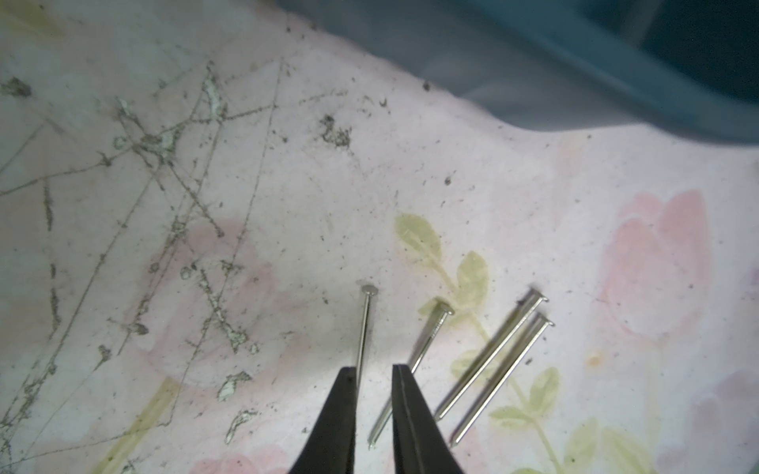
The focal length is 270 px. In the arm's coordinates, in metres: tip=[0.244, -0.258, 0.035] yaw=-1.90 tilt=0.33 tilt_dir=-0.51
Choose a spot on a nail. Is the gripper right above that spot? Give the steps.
Nail: pixel (536, 298)
Spot straight below the gripper: (373, 345)
Gap right in the image ≈ 0.071 m
Gap up in the image ≈ 0.020 m
Image right, in the arm's axes = (cos(yaw), sin(yaw)) = (cos(-1.90), sin(-1.90)) = (-0.323, -0.946)
Image up, in the arm's axes = (-sin(yaw), cos(yaw)) = (0.946, -0.323)
Move = gap right × image right + gap up × image up = 0.071 × (-0.323, -0.946) + 0.020 × (0.946, -0.323) = (-0.004, -0.074) m
Goal = tip + move = (0.244, -0.258) + (-0.004, -0.074) = (0.240, -0.332) m
Distance to move = √((-0.004)² + (-0.074)²) = 0.074 m
Lined up (within 0.02 m)? 0.074 ≥ 0.02, so no
